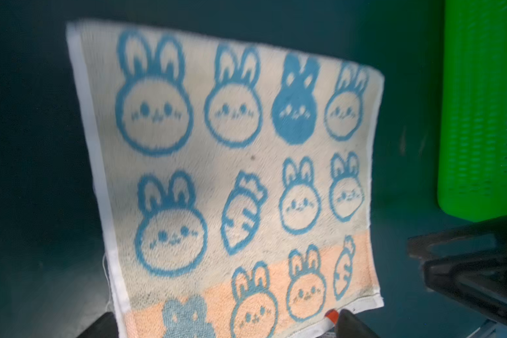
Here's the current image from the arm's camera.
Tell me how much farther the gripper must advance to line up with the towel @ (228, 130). 0.102 meters
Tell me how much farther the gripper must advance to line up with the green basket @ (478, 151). 0.179 meters
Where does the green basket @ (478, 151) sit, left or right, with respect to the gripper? right
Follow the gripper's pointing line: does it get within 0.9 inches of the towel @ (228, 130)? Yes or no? no
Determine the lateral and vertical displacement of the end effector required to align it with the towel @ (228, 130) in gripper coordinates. right 0.003 meters; up 0.045 meters
